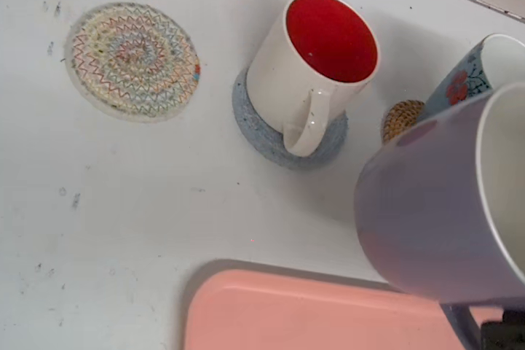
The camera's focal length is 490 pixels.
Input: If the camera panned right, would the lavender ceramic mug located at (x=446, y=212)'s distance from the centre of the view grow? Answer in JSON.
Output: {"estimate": "no"}
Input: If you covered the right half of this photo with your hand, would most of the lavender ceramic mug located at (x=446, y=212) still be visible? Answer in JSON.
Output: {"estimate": "no"}
